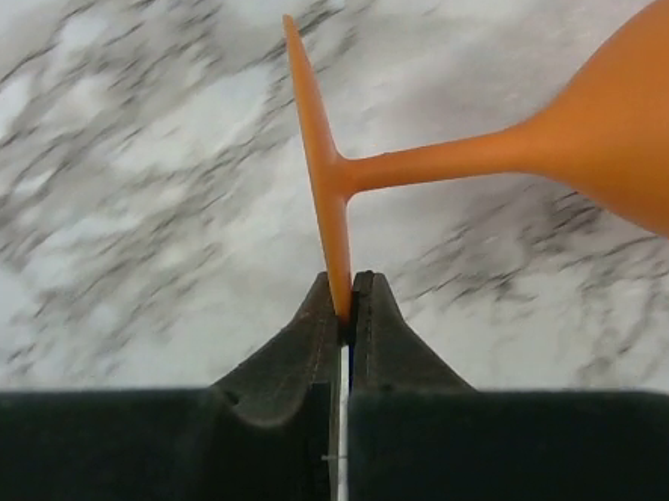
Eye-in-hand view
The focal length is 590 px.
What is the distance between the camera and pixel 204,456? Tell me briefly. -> The z-distance from the camera to pixel 204,456 is 1.6 inches.
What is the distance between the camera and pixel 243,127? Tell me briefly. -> The z-distance from the camera to pixel 243,127 is 9.2 inches.
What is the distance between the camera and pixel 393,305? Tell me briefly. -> The z-distance from the camera to pixel 393,305 is 4.8 inches.
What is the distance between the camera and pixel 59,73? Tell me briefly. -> The z-distance from the camera to pixel 59,73 is 9.7 inches.
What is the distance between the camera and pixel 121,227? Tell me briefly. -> The z-distance from the camera to pixel 121,227 is 9.9 inches.
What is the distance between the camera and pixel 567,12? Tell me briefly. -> The z-distance from the camera to pixel 567,12 is 7.9 inches.
